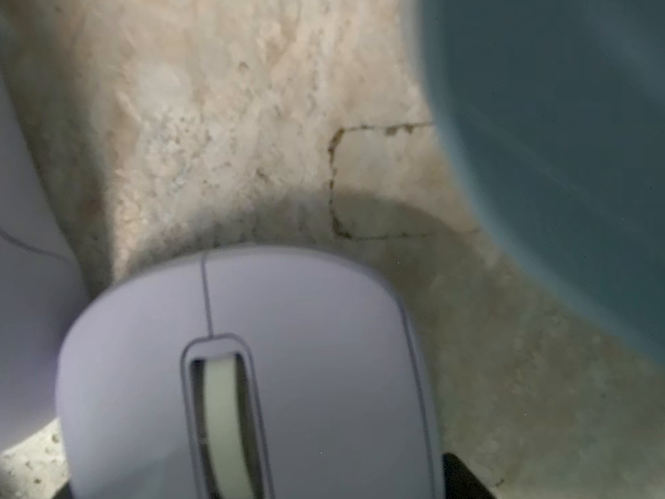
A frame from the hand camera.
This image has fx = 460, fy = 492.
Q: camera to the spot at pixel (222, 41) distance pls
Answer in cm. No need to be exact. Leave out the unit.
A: 7
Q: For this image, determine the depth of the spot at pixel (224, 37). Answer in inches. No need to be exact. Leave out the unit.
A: 3
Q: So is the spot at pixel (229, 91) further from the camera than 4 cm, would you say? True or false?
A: true
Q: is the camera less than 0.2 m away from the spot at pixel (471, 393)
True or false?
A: true
